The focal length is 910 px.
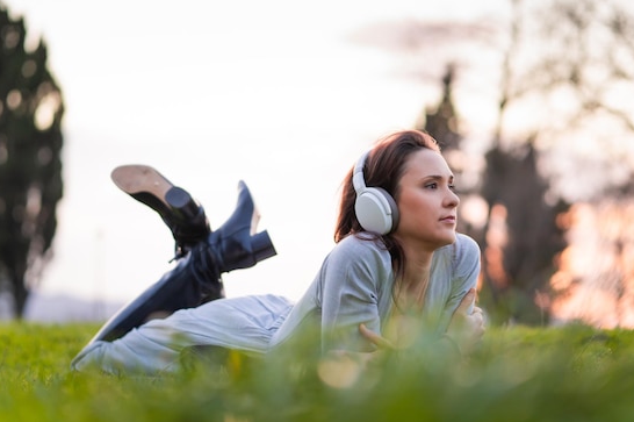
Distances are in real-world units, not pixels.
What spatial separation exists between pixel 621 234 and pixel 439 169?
1390cm

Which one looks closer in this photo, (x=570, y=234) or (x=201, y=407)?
(x=201, y=407)

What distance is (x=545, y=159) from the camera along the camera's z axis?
20759 mm

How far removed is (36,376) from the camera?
3.20m

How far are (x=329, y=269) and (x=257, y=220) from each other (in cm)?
182

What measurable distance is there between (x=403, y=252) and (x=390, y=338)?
79cm

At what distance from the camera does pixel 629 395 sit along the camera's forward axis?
1294mm

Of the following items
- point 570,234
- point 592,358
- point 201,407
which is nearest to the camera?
point 201,407

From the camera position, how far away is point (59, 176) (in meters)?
30.0

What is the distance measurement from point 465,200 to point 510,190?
1311mm

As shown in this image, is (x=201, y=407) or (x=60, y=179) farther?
(x=60, y=179)

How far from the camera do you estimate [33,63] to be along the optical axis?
3144 centimetres

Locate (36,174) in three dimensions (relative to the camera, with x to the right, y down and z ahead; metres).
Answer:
(-9.13, -1.17, 29.55)

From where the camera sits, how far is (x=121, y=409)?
1.18 metres

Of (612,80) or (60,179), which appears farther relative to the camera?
(60,179)

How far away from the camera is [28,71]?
31.3 metres

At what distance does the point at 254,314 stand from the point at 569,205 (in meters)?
22.0

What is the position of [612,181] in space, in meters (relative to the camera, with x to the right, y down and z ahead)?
(5.80, -0.57, 17.85)

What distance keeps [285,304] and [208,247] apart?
0.53 metres

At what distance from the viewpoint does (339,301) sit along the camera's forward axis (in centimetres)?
324

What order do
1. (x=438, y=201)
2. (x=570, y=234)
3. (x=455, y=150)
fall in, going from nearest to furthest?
(x=438, y=201) < (x=455, y=150) < (x=570, y=234)

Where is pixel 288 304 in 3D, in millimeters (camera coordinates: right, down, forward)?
(-151, 493, 4822)

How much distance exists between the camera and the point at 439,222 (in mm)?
3363
